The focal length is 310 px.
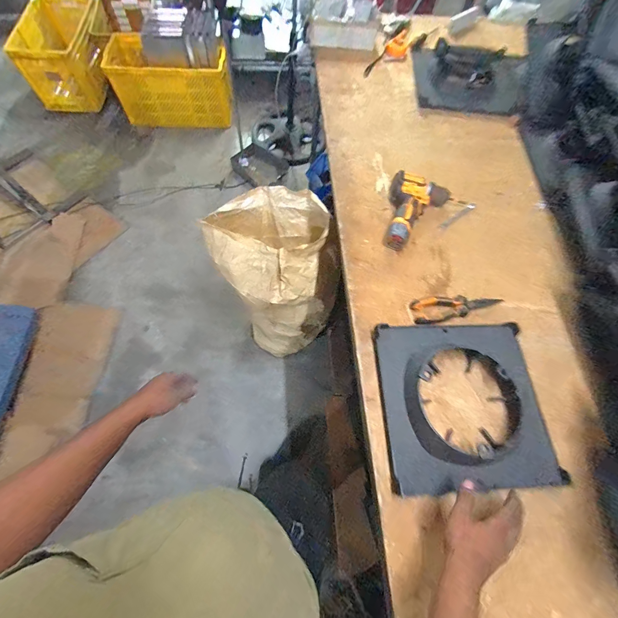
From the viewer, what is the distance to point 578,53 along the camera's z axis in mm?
777

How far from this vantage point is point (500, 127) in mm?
926

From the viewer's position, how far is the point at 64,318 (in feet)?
4.724

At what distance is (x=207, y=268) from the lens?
5.026 feet

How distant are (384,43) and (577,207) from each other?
82.4cm

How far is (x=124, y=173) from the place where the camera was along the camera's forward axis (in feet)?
5.977

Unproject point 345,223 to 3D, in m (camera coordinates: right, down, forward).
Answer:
(0.089, -0.210, 0.759)

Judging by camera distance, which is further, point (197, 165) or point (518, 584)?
point (197, 165)

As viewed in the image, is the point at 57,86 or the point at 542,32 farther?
the point at 57,86

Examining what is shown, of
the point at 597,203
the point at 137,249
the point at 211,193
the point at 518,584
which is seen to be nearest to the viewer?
the point at 518,584

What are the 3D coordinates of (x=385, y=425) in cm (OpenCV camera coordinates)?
(13.9, 21.2, 56.4)

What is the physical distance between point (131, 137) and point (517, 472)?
232.5 cm

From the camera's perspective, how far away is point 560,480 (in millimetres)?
529

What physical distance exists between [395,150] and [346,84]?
29.8 cm

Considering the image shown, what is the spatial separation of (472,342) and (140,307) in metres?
1.419

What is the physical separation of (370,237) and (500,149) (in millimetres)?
509

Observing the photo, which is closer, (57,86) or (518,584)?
(518,584)

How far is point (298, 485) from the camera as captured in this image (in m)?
1.105

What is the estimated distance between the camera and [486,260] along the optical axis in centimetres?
74.0

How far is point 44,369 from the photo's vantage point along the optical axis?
1397 mm

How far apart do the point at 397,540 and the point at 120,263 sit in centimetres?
170.5

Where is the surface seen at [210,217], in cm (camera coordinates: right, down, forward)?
(-27.9, -25.8, 87.9)

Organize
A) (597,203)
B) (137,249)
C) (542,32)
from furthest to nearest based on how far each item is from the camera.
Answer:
(137,249)
(542,32)
(597,203)
